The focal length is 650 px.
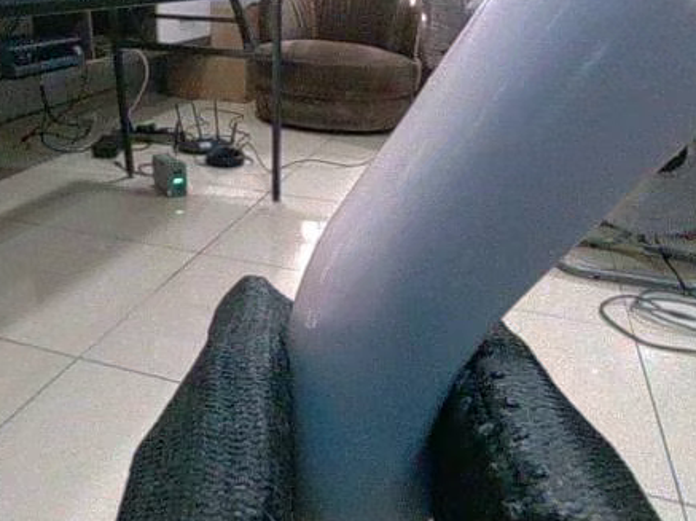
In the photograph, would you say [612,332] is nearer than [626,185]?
No

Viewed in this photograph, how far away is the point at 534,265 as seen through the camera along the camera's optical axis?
0.226ft

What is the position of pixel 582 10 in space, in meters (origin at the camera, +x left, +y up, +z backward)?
(-0.022, 0.024, -0.063)

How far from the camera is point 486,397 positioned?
0.069 meters

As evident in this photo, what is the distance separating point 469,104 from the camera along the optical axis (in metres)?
0.067

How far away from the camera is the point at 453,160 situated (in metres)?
0.067

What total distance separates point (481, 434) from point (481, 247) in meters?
0.019

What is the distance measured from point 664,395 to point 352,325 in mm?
1208

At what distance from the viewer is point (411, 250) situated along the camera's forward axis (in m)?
0.068

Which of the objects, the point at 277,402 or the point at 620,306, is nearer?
the point at 277,402

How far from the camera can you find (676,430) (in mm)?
1056

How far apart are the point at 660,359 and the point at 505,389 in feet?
4.247

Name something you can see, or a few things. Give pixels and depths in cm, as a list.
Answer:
- white dustpan handle (500, 206): 6.6 cm

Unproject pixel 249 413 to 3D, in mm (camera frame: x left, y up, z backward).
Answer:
(10, -15, -64)

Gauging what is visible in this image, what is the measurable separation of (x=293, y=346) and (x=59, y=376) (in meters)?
1.132

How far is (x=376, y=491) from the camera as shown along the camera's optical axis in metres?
0.077

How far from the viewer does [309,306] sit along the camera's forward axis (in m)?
0.076
